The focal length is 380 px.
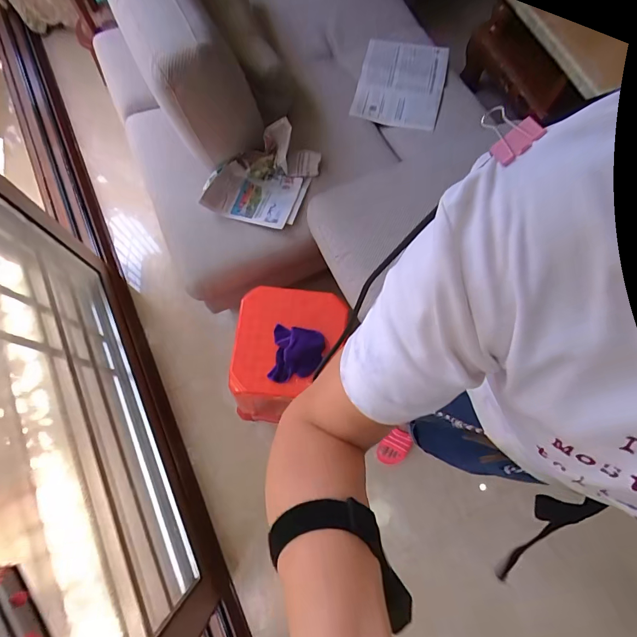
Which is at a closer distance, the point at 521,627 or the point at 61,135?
the point at 521,627

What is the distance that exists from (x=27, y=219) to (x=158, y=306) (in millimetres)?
596

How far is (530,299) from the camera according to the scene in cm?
20.6

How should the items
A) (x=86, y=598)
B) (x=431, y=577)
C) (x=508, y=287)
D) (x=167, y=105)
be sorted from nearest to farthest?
(x=508, y=287) < (x=167, y=105) < (x=86, y=598) < (x=431, y=577)

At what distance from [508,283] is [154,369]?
1.34 meters

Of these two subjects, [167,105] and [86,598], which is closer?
[167,105]

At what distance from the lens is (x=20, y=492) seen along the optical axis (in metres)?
1.45

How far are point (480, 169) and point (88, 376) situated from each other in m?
1.13

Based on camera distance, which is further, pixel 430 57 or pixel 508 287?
pixel 430 57

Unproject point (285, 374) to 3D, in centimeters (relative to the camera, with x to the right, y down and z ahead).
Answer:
(-7.7, 12.9, 89.0)

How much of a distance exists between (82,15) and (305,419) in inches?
70.16

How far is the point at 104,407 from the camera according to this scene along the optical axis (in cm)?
105.2

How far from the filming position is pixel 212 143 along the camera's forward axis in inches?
40.05

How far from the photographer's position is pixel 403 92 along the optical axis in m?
1.15

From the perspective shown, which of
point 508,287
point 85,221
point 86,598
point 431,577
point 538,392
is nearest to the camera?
point 508,287

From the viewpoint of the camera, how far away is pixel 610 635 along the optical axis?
1.17 m

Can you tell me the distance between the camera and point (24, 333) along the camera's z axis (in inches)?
58.74

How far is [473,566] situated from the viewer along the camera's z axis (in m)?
1.24

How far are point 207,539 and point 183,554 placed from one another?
0.09 m

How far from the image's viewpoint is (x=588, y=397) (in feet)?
0.71

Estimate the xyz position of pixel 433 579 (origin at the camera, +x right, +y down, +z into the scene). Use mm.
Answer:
(369, 836, 1228)

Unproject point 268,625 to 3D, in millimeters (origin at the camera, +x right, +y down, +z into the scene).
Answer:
(-148, 914, 1141)

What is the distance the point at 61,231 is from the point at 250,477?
3.037 ft
